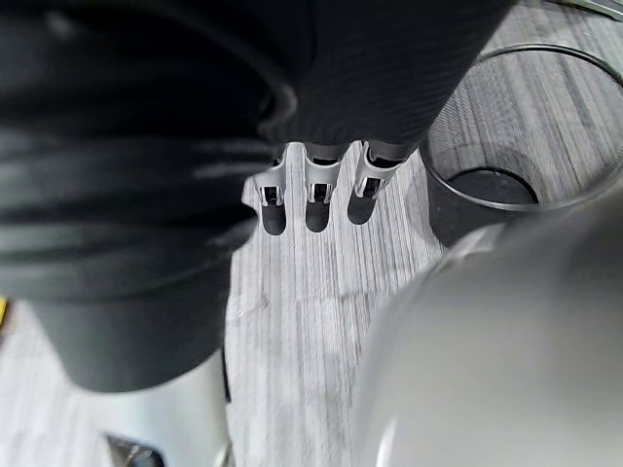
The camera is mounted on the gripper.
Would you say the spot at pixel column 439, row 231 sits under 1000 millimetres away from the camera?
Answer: yes
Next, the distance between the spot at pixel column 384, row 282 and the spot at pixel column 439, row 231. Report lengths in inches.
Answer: about 6 inches
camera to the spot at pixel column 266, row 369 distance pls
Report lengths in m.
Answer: about 0.60 metres
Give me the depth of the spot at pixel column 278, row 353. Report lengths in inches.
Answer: about 24 inches
